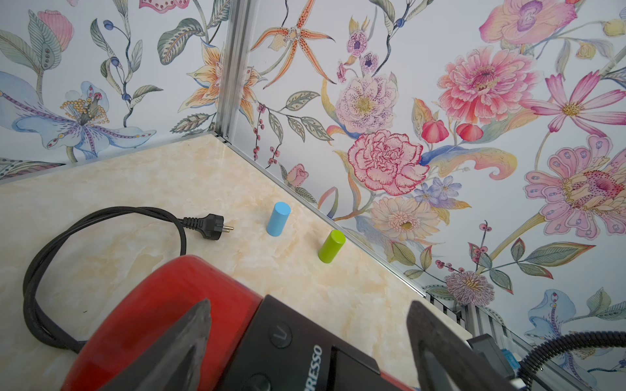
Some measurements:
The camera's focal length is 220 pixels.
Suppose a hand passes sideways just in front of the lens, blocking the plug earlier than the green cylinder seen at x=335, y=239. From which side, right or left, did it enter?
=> left
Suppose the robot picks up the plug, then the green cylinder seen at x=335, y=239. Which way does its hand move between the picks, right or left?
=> right
